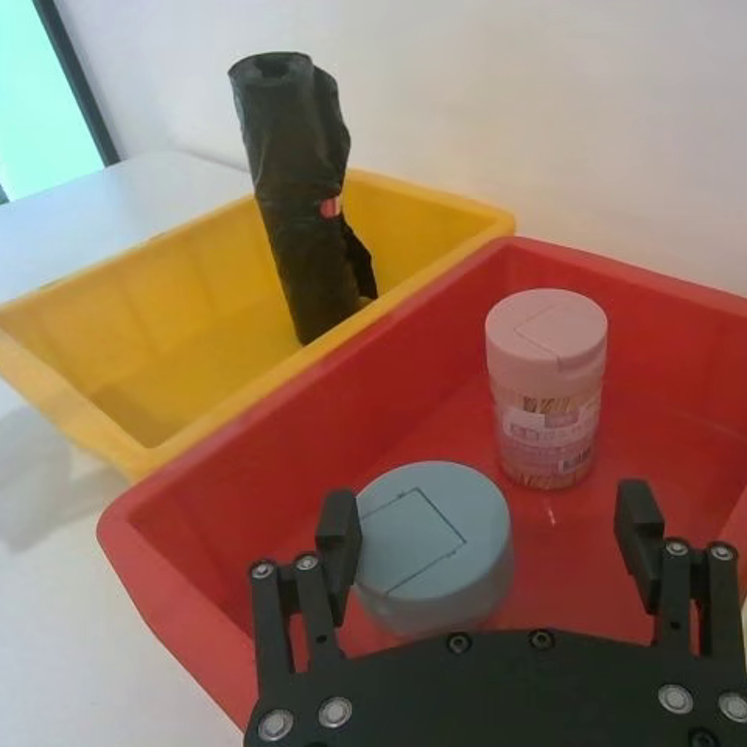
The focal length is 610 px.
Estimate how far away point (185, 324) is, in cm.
38.9
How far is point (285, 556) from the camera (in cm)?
26.3
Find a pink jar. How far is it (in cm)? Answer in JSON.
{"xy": [542, 394], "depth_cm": 24.0}
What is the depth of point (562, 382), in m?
0.236
